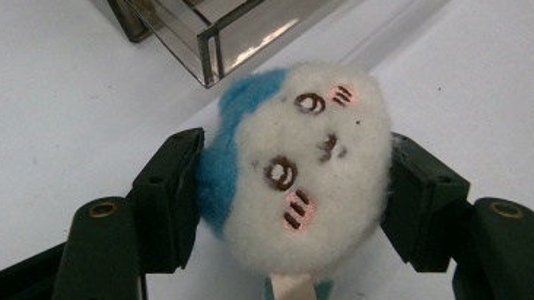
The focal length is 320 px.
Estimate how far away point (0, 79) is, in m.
0.158
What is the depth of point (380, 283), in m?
0.125
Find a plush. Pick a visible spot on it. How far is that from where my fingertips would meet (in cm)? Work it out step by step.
Where the fingertips would meet: pixel (293, 155), depth ≈ 11.2 cm
Plush: pixel (299, 172), depth ≈ 6.8 cm
Ahead = object depth − fingertip depth = 6.8 − 11.2 = -4.4 cm
Right of the fingertips ≈ -0.3 cm
Down from the fingertips ≈ 0.3 cm
Distance = √(ahead² + right² + down²) = √((-4.4)² + (-0.3)² + 0.3²) = 4.4 cm
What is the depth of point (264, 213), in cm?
6.8
